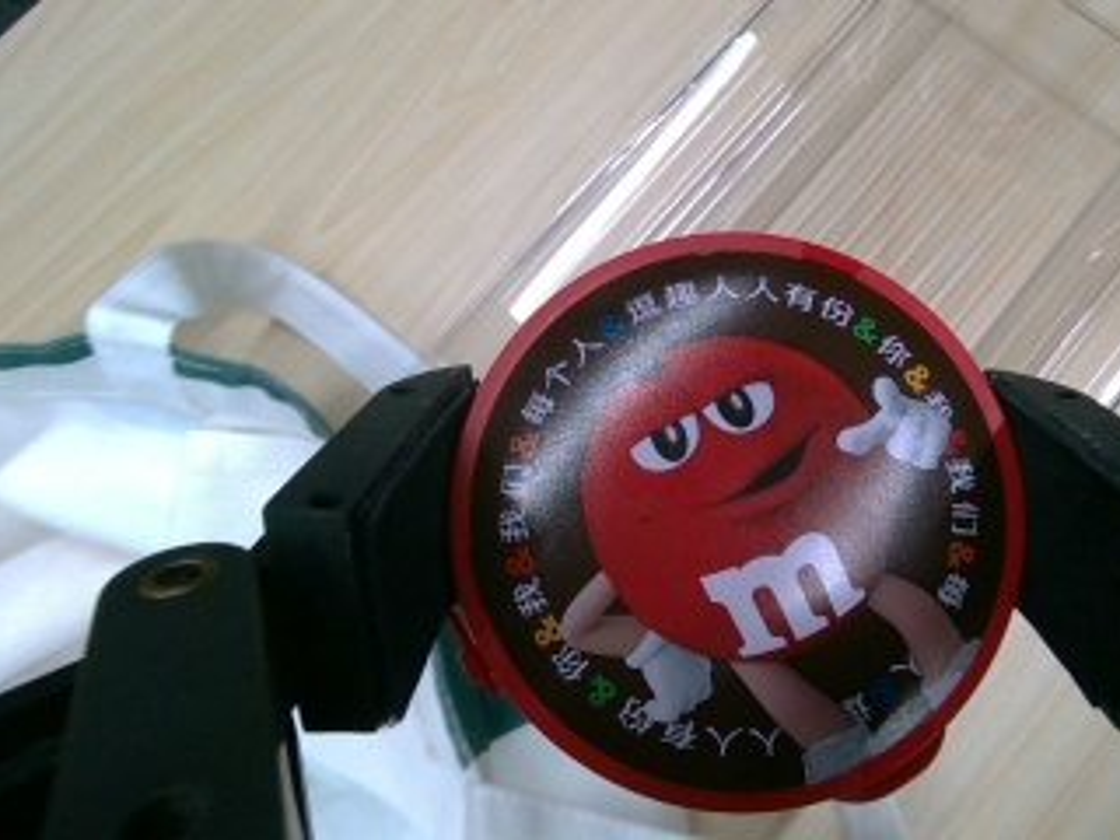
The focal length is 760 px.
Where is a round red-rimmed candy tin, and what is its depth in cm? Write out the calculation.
Position in the image: (740, 519)
Edges: (456, 521), (1023, 521)
Apparent size = 1023 − 456 = 567 px
Actual size ≈ 6.3 cm
Depth = focal length × actual size ÷ apparent size = 760 × 6.3 ÷ 567 = 8.4 cm
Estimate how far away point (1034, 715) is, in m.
0.270
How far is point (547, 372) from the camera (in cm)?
8.5
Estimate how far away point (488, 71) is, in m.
0.317
